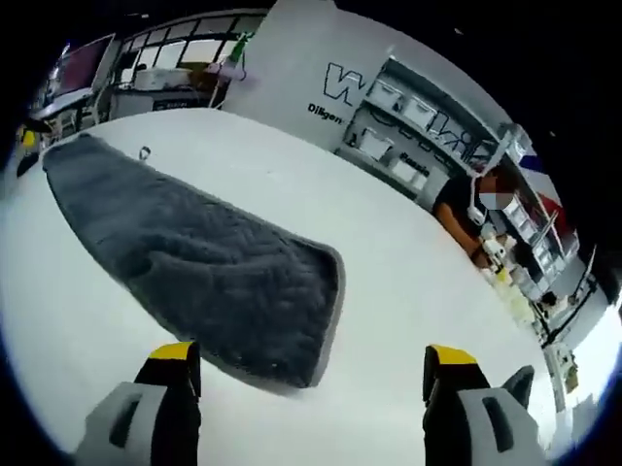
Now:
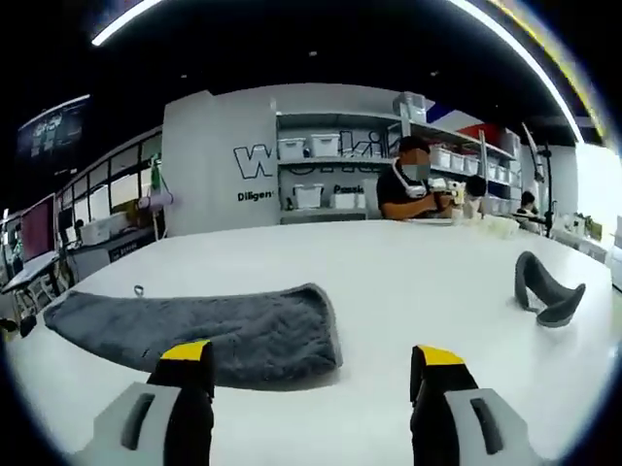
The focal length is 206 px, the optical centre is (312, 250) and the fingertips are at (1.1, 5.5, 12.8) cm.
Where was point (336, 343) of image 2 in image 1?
[325, 355]
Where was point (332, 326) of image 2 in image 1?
[331, 327]
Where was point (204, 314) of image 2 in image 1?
[194, 216]
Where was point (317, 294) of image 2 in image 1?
[334, 267]
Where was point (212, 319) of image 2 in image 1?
[198, 228]
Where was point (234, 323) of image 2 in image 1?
[219, 249]
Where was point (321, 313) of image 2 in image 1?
[326, 295]
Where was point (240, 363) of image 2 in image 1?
[203, 317]
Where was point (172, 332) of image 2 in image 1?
[147, 223]
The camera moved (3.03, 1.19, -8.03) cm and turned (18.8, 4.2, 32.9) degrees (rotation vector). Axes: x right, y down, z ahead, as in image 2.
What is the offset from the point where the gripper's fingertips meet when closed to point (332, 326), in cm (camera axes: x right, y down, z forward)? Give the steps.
Same point in image 1: (331, 327)
Lens distortion: small
Corrected for the turn = (331, 327) rotated by (-18.8, -4.2, -32.9) degrees = (385, 388)
Shift in y = 388 - 326 = 62 px
Pixels from centre = 388 - 250 = 138 px
Depth = (focal length * move down - pixels from centre * move ahead) / shift = (206 * 1.19 - 138 * (-8.03)) / 62 = (245.14 - (-1108.14)) / 62 = 1353.28 / 62 = 21.8 cm
Right of the camera ≈ 2.3 cm
Down from the camera ≈ 8.6 cm
Offset = (right, down, depth) - fingertips = (2.3, 8.6, 21.8) - (1.1, 5.5, 12.8) = (1.2, 3.1, 9.0) cm
Between the fingers? no
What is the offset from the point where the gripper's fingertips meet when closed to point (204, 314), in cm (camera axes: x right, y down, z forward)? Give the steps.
Same point in image 1: (194, 216)
Lens distortion: too large to triangulate
Estimated depth ≈ 26.7 cm
Right of the camera ≈ -16.2 cm
Down from the camera ≈ 9.6 cm
Offset = (right, down, depth) - fingertips = (-16.2, 9.6, 26.7) - (1.1, 5.5, 12.8) = (-17.3, 4.1, 13.9) cm
Between the fingers? no
